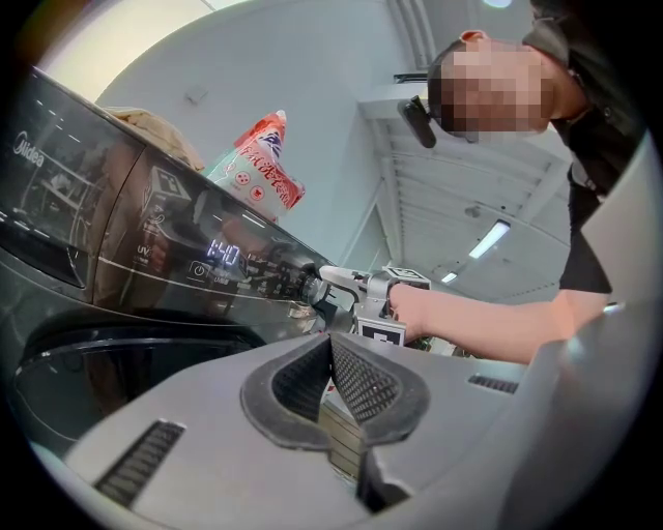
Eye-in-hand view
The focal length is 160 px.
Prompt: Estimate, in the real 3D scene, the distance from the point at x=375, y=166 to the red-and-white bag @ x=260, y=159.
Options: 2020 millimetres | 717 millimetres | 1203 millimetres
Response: 2020 millimetres

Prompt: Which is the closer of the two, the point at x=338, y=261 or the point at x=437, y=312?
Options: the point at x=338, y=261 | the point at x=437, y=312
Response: the point at x=437, y=312

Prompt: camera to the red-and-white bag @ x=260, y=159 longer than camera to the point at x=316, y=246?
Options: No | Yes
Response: No

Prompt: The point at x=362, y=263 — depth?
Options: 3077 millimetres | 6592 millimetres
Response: 3077 millimetres

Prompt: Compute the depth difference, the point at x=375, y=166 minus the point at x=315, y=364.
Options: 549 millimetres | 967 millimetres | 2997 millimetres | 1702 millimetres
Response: 1702 millimetres

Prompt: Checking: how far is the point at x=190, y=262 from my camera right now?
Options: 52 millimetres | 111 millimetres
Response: 111 millimetres

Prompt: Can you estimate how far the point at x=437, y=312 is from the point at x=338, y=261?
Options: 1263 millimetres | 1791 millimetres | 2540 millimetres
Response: 1791 millimetres

